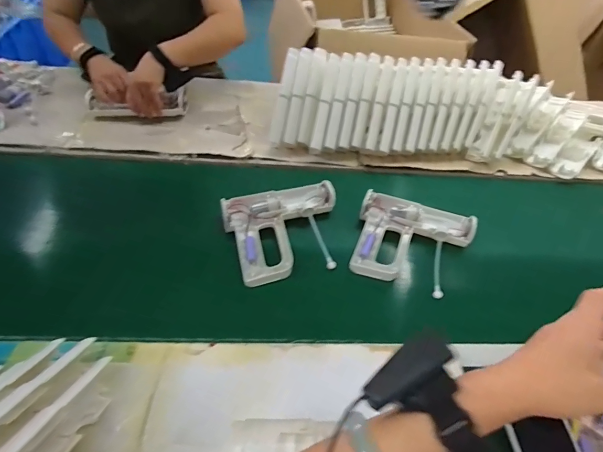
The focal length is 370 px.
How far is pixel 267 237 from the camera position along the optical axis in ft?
2.23

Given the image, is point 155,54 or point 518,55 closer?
point 155,54

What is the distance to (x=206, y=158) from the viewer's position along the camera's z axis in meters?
0.80

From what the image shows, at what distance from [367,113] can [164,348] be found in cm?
60.3

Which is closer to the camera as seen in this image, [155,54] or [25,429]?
[25,429]

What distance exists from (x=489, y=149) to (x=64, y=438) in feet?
2.90

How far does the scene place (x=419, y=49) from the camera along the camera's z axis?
1.04 metres

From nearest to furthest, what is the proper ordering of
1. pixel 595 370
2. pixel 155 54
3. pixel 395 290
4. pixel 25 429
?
pixel 595 370
pixel 25 429
pixel 395 290
pixel 155 54

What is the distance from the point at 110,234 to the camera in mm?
975

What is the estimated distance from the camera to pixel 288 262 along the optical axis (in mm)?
642

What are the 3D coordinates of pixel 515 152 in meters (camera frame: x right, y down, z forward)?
(0.515, -0.177, 0.875)

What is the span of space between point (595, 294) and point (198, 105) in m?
0.88

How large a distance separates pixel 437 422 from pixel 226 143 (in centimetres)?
78.9

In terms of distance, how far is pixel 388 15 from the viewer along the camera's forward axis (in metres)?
1.55

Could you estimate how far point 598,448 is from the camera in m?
0.46

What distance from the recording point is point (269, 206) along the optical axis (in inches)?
27.51

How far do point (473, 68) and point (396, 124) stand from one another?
0.23 meters

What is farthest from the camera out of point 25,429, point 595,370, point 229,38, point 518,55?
point 518,55

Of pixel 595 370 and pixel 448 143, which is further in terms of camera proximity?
pixel 448 143

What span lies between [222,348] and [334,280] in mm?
218

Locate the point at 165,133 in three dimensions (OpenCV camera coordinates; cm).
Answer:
(-32.5, -22.3, 92.9)

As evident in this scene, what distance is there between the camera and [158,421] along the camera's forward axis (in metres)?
0.49

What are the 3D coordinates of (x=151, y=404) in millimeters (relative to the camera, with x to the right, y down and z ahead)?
(-196, 235, 499)
